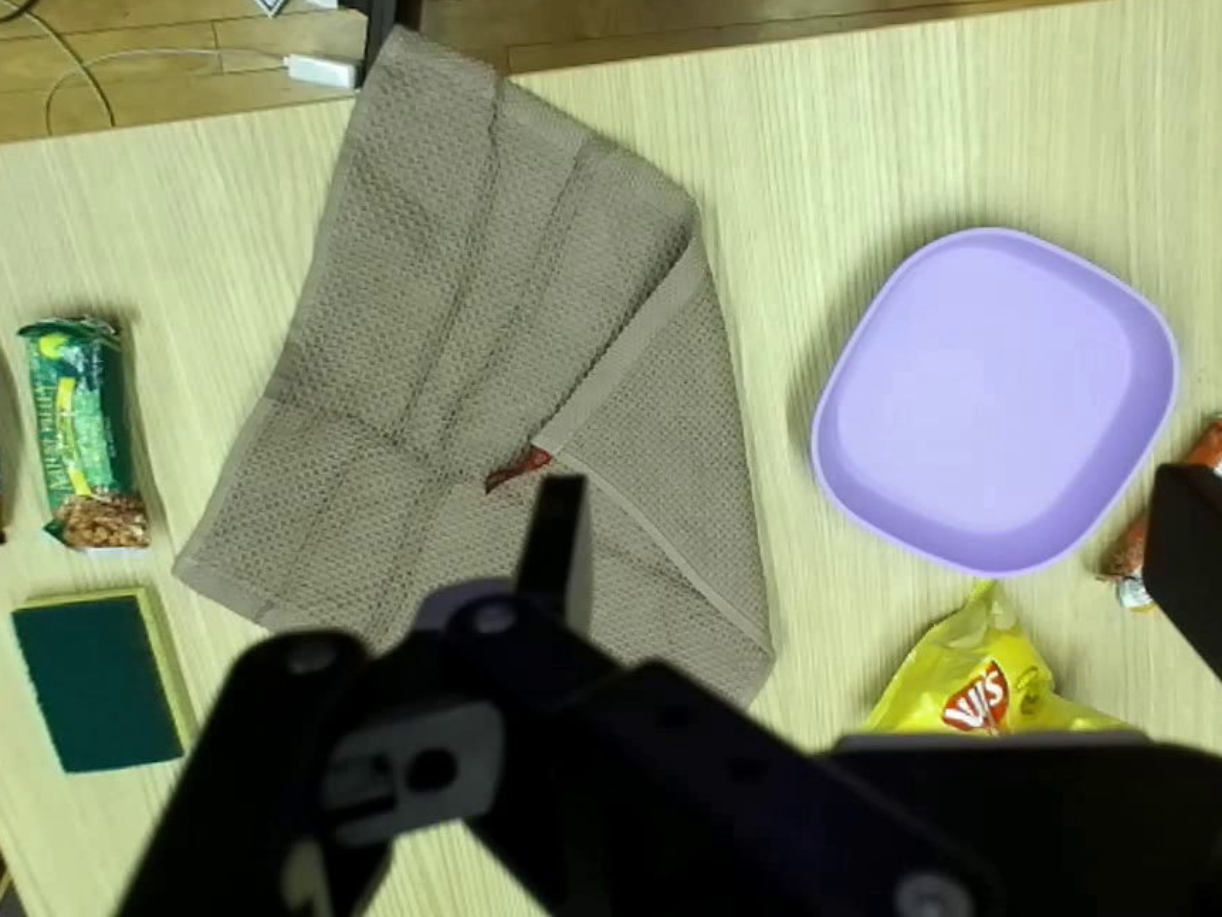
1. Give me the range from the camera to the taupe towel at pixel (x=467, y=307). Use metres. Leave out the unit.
0.559
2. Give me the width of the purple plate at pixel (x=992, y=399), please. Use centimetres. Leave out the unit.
18.0
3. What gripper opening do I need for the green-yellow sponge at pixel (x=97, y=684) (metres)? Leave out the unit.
0.074
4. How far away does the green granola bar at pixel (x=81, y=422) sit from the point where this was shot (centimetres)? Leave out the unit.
54.5
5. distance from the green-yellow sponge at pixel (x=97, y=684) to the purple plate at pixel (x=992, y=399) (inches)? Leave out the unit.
21.5
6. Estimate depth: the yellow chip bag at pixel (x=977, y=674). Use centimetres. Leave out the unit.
59.8
